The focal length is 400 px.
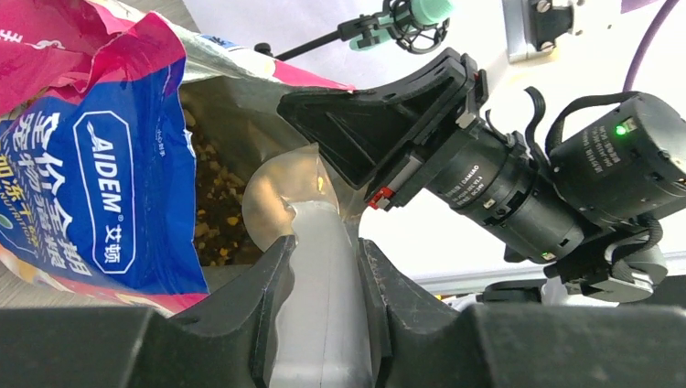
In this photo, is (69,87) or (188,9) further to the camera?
(188,9)

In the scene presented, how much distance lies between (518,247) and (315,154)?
0.16 metres

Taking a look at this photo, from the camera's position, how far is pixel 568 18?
0.19m

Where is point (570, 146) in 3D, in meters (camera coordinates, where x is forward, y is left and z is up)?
(0.233, -0.132, 0.028)

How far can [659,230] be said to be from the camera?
0.834ft

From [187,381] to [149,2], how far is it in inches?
25.27

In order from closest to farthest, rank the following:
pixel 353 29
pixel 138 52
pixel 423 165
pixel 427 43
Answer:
pixel 138 52 → pixel 423 165 → pixel 353 29 → pixel 427 43

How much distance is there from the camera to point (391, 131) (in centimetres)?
25.1

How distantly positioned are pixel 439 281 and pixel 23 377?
90.6 centimetres

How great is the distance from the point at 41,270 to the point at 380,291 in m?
0.25

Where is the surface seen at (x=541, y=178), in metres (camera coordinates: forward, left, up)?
(0.251, -0.125, 0.010)

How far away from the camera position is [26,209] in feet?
0.71

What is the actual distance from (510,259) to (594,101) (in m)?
0.13

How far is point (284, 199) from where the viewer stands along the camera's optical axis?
176mm

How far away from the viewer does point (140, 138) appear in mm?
170

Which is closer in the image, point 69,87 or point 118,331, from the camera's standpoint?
point 118,331

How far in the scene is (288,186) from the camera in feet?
0.60

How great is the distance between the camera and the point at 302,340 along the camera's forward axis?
0.09 meters

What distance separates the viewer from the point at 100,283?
20.3 cm

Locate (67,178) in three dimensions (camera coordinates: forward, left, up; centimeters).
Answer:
(18.0, 13.0, 0.7)

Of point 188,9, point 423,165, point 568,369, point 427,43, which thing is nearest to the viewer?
point 568,369

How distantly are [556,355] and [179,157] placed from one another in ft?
0.51

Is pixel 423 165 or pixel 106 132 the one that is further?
pixel 423 165
